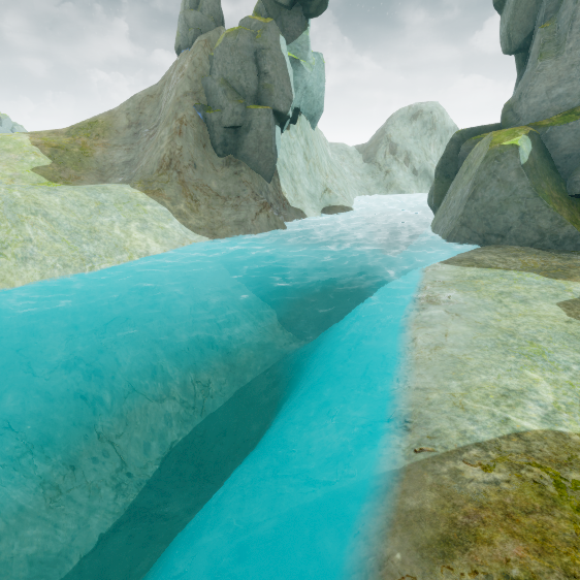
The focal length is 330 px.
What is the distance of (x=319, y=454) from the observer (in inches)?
244

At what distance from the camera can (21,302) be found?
41.7 ft

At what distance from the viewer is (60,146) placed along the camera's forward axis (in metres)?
25.4

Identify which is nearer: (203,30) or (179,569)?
(179,569)

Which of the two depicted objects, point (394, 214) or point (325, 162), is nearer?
point (325, 162)

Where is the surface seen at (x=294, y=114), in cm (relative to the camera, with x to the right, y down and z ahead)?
(37, -1535, 2888)

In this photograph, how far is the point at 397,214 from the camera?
4643cm

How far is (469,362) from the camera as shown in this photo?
7300 mm

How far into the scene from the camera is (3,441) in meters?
9.40

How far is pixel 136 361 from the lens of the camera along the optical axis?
524 inches

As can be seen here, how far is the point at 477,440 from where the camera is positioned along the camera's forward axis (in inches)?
204

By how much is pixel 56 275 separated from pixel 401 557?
51.3 ft

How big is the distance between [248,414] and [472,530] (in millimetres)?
11019

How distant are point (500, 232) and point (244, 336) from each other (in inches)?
560

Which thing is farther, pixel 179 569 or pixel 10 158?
pixel 10 158

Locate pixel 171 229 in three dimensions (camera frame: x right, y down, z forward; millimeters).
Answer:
(-7134, -3636, 19685)

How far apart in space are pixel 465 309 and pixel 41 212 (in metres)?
18.2

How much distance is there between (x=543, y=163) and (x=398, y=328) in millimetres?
14387

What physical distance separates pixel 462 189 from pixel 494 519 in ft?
61.7

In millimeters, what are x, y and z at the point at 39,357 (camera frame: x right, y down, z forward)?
(-8981, 2421, 11570)

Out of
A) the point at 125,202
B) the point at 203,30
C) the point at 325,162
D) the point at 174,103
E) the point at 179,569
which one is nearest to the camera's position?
the point at 179,569

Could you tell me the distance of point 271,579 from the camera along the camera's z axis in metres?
4.47

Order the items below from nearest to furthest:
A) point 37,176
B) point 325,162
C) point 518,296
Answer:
point 518,296 < point 37,176 < point 325,162
